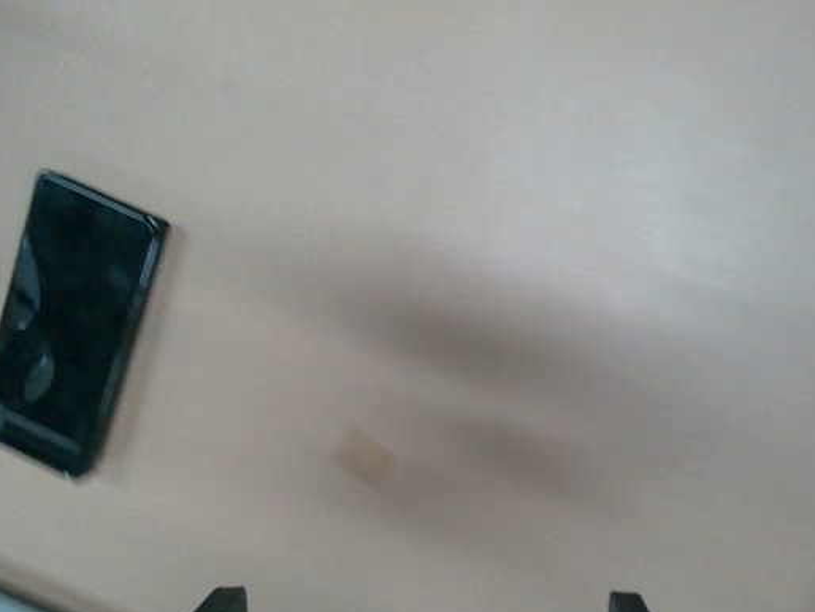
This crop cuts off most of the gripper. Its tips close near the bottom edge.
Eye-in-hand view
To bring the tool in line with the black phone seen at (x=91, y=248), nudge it left.
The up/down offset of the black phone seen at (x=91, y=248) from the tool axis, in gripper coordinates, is 11.2 centimetres up.
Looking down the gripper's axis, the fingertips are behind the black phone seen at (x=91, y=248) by 17.8 centimetres.
